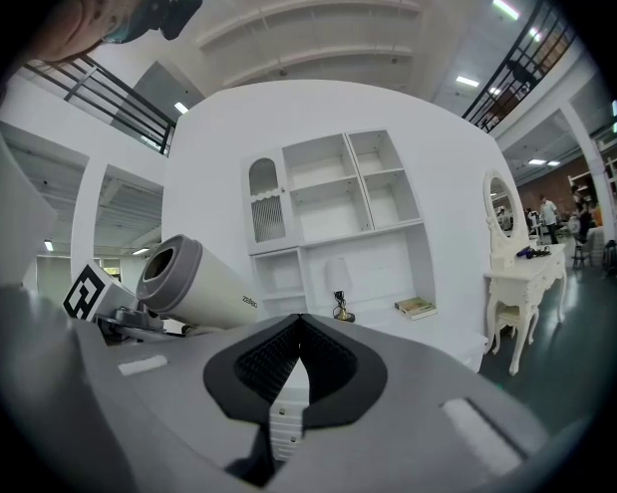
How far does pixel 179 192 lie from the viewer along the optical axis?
127.1 centimetres

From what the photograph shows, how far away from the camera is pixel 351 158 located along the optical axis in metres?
0.769

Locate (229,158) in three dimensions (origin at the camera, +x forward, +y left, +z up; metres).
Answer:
(1.161, 0.716, 0.801)

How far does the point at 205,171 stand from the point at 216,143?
32.8cm

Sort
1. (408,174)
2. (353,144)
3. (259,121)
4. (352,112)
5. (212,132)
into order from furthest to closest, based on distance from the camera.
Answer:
1. (212,132)
2. (259,121)
3. (352,112)
4. (353,144)
5. (408,174)

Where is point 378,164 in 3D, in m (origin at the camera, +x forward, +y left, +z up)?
(0.968, -0.513, 0.596)

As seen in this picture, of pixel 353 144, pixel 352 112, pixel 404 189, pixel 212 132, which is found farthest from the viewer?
pixel 212 132

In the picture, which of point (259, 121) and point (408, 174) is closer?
point (408, 174)

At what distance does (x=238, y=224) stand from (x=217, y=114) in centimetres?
152.9

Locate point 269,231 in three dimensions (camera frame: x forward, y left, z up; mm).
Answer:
(809, 214, 82)

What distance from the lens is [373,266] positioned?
0.960 metres

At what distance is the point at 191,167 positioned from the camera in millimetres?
1261

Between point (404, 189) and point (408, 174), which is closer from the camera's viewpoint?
point (408, 174)

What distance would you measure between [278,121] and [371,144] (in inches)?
33.50

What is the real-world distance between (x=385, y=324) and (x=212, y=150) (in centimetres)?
202.7

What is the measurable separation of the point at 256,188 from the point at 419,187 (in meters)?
1.075

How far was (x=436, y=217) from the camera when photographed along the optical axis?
835 millimetres

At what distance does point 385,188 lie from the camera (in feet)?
3.131

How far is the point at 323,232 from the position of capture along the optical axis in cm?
100.8

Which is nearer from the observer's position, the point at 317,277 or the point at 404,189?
the point at 404,189

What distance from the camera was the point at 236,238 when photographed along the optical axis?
3.570ft

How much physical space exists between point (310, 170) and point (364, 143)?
0.425 metres

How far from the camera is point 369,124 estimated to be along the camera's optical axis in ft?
3.161
